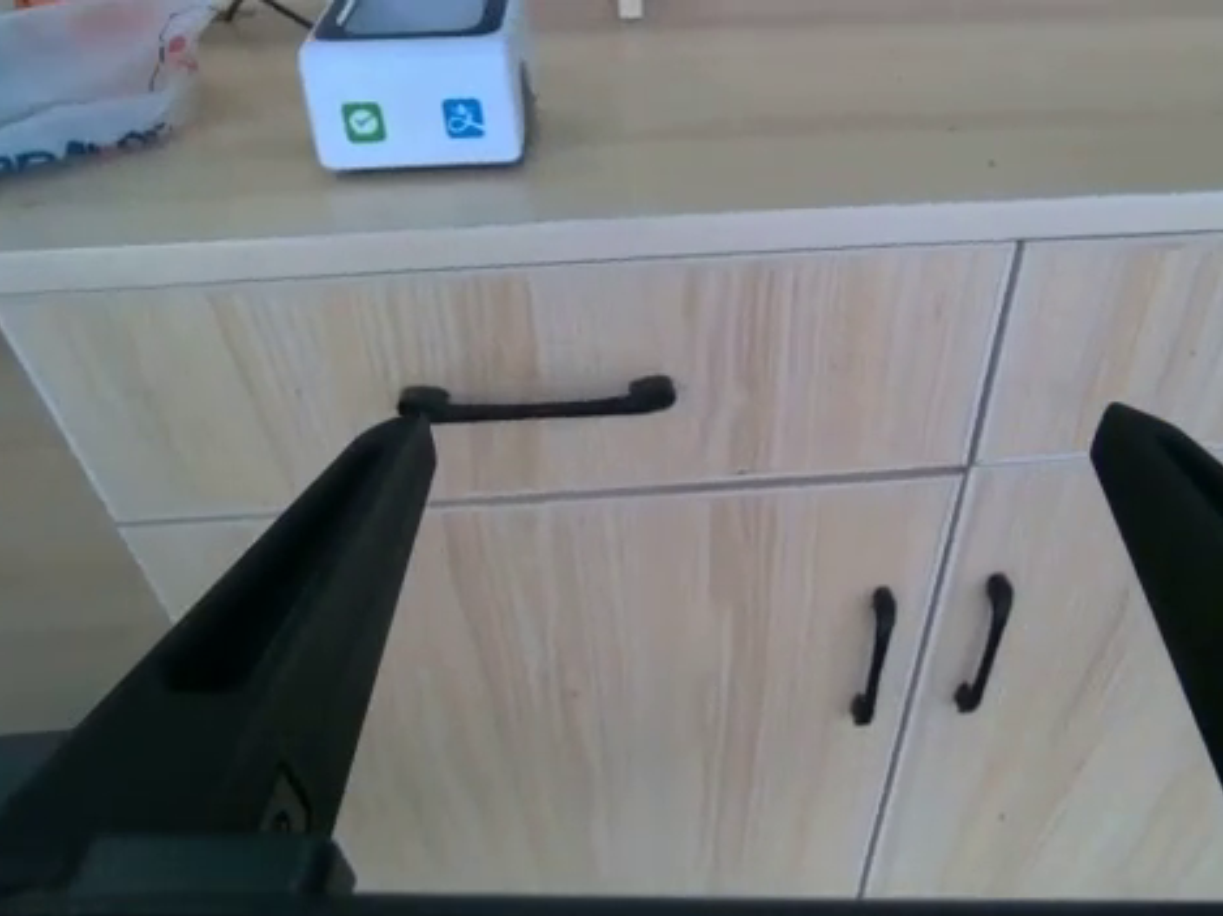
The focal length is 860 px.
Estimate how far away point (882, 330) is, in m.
0.427
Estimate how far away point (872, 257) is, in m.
0.400
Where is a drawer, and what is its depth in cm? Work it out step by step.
Position in the image: (217, 387)
Edge pixels: (56, 410), (985, 356)
Span in pixels = sqrt((985 - 56)^2 + (410 - 356)^2) = 931 px
Actual span ≈ 45.5 cm
Distance from the camera = focal length * actual span / span in pixels = 860 * 45.5 / 931 = 42.0 cm
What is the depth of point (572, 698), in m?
0.589
